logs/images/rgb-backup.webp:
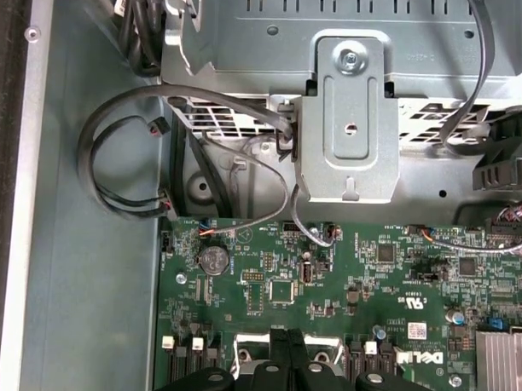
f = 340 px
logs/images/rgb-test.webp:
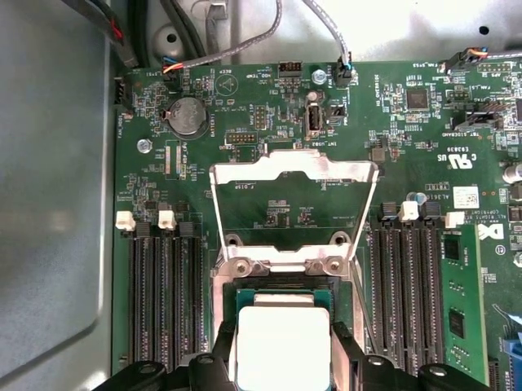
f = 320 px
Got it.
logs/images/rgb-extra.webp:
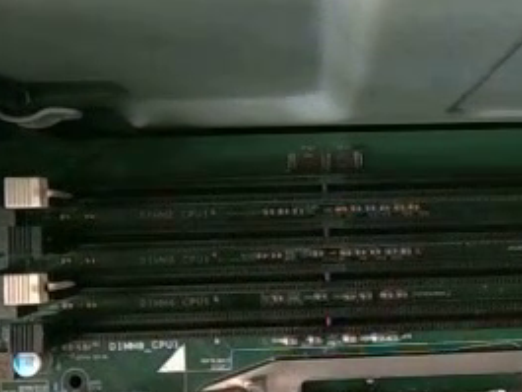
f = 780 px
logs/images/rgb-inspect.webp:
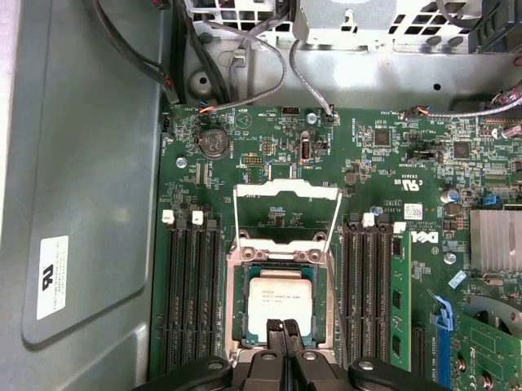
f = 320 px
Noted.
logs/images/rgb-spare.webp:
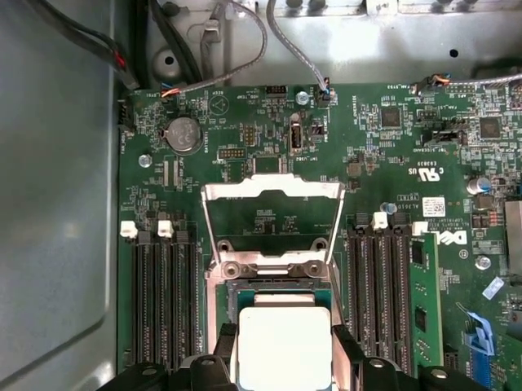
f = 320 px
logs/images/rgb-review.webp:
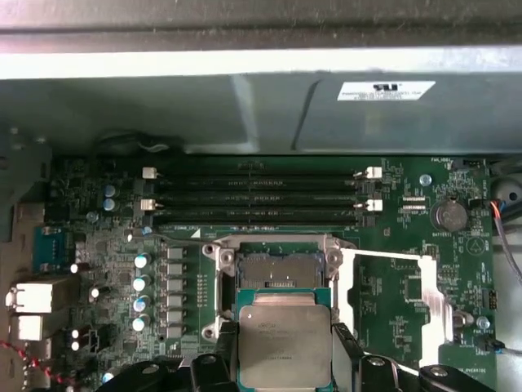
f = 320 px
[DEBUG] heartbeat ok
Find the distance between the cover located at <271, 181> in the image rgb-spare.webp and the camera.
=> 13.4cm
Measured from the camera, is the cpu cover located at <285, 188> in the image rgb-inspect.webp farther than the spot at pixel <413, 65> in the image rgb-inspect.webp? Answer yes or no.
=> No
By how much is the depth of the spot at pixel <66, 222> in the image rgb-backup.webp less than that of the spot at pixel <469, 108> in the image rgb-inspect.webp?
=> 11.6cm
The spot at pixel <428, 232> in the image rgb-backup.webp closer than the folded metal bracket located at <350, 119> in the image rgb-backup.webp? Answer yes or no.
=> No
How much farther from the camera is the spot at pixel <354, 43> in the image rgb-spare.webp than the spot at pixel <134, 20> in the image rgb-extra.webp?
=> 9.3cm
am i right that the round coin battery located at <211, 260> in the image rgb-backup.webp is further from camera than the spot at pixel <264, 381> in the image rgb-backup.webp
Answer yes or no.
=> Yes
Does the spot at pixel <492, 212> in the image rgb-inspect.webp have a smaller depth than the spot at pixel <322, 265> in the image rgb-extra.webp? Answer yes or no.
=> No
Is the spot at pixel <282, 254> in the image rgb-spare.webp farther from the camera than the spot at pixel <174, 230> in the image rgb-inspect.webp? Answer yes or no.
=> No
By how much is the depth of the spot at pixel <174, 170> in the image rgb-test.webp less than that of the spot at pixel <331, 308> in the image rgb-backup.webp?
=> 6.7cm
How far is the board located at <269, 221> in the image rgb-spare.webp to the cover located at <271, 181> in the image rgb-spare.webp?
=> 5.8cm
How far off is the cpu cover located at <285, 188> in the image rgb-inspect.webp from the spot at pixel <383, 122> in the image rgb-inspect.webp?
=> 10.8cm
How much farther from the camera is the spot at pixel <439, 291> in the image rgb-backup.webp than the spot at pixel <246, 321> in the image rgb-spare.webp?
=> 9.0cm
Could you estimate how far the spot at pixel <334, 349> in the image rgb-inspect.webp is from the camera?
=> 22.5cm
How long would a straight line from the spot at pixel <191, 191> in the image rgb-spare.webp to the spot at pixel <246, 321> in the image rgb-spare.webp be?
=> 8.2cm
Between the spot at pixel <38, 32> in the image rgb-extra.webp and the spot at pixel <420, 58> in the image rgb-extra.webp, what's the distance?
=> 5.8cm
